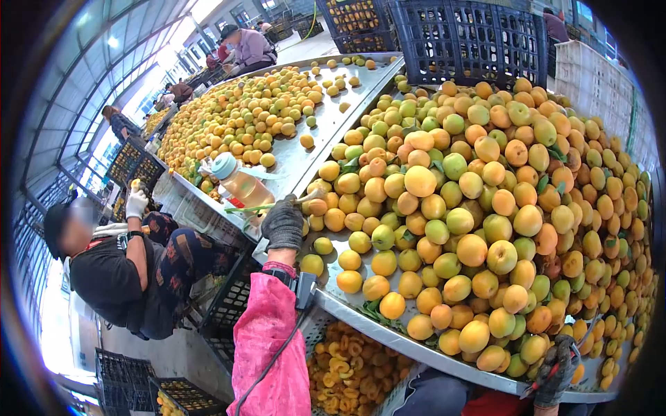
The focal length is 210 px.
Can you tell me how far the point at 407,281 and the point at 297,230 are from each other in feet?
0.740

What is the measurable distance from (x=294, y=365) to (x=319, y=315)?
33.6 centimetres

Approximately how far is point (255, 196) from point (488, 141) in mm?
577

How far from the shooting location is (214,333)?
63.6 cm

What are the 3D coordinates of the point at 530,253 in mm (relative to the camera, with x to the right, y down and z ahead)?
(309, 53, 243)

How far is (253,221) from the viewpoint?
0.569 m

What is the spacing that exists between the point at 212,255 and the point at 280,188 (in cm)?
38.5

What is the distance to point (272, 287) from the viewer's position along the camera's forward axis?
0.310 meters

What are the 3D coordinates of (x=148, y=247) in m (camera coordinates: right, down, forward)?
(-0.791, 0.105, 0.605)

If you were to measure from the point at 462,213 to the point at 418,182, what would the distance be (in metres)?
0.090

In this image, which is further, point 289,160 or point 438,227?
point 289,160

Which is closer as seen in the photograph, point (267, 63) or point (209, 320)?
point (209, 320)

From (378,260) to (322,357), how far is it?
1.579ft

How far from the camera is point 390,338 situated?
1.012 feet

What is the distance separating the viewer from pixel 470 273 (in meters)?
0.305

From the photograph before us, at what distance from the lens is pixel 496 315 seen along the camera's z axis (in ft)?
0.765

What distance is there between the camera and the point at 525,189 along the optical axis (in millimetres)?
248

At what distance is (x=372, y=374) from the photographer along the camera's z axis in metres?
0.541

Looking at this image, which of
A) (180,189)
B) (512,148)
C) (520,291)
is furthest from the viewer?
(180,189)

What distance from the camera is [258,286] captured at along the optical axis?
300 mm

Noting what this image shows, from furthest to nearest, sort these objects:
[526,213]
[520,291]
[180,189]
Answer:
[180,189], [526,213], [520,291]

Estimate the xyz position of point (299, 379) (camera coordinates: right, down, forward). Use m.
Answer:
(-0.055, 0.209, 0.222)

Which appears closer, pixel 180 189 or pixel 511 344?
pixel 511 344
